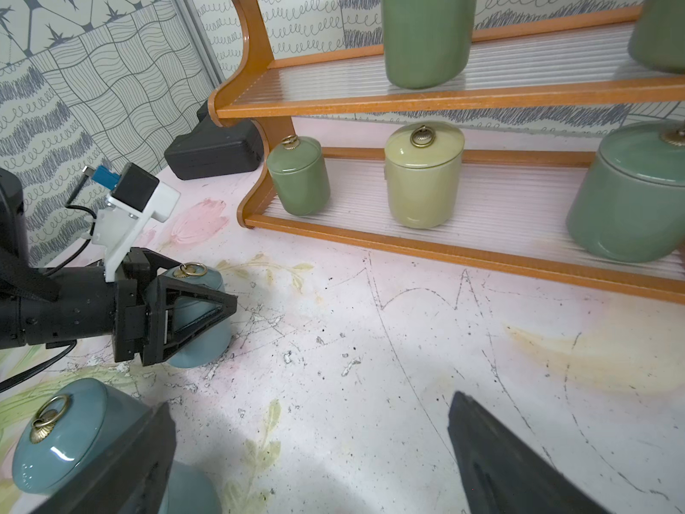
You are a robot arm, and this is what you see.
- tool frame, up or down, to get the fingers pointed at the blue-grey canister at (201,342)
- down
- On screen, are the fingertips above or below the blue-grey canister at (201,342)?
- below
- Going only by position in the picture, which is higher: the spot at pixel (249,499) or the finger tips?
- the finger tips
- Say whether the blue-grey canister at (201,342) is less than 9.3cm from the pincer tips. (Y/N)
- N
